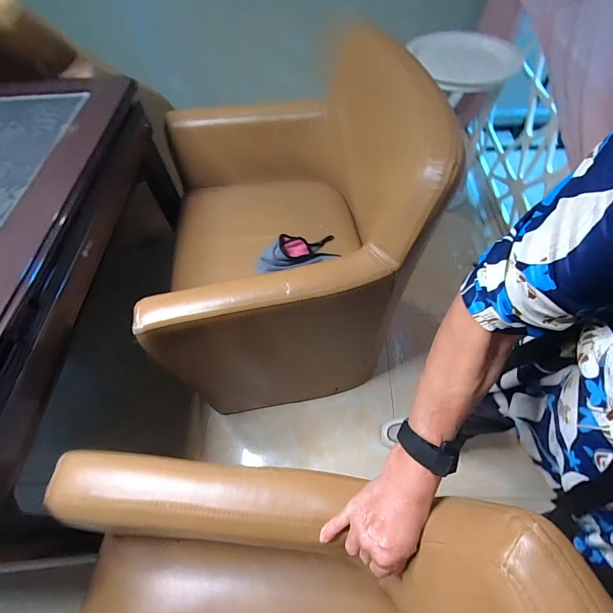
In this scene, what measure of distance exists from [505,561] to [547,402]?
9.65 inches

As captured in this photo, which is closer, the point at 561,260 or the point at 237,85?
the point at 561,260

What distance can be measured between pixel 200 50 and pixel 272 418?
1.311 meters

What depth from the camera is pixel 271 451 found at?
3.383 ft

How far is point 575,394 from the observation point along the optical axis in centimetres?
35.7

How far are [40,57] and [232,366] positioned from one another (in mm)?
742

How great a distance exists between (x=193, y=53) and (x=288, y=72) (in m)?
0.361

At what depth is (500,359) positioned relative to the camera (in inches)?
12.75

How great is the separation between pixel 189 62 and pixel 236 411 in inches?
51.43

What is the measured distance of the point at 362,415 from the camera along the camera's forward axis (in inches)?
43.11

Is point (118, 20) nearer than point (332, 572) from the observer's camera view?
No

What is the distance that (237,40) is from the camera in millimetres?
1144

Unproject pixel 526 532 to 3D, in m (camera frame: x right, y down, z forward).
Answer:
(0.164, 0.168, 0.253)

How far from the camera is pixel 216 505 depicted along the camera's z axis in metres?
0.414

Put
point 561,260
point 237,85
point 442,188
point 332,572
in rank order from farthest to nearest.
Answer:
point 237,85 → point 332,572 → point 442,188 → point 561,260

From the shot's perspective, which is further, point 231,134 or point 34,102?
point 231,134

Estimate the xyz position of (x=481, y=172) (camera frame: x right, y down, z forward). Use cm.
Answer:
(83.1, -63.8, 161.2)

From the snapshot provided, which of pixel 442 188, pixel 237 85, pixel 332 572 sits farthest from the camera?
pixel 237 85

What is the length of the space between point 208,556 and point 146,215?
823 mm

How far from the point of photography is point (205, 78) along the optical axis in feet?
4.617

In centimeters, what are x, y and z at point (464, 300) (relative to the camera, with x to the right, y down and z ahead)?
(14.9, -0.5, 31.9)

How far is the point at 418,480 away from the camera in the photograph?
34.1 centimetres

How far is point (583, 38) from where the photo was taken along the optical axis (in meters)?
1.118
